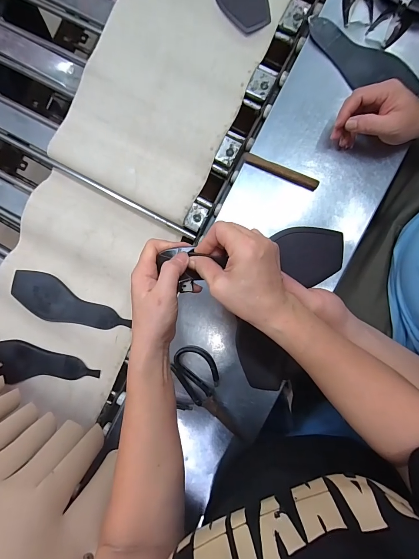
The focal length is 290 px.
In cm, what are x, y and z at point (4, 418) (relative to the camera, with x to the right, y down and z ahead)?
(-28.2, 19.2, 40.5)

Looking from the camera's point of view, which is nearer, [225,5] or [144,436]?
[144,436]

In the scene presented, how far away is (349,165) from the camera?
0.494m

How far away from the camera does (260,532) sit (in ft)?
0.725

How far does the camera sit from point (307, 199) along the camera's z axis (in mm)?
500

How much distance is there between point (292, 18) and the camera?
0.530 metres

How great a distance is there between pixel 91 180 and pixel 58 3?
0.372 metres

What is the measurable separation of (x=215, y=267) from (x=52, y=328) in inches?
15.66

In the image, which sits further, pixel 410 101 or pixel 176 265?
pixel 410 101

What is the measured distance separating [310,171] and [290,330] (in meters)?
0.325

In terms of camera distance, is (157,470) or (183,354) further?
(183,354)

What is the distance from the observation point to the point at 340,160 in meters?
0.494

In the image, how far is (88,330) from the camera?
0.549m

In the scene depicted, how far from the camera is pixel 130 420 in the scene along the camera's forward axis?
314 millimetres

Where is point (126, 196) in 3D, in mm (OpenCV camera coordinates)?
(-156, -156, 552)

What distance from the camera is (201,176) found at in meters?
0.546

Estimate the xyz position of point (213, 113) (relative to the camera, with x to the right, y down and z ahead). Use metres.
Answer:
(0.008, -0.306, 0.541)

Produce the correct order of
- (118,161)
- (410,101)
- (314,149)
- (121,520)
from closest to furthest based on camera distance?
(121,520) → (410,101) → (314,149) → (118,161)

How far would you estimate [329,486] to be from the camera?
235mm

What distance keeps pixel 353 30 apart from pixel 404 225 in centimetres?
34.5

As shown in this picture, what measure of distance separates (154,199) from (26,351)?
1.225 ft

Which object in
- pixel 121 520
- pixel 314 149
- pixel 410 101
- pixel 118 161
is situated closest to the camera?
pixel 121 520

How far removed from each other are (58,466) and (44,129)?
0.571m
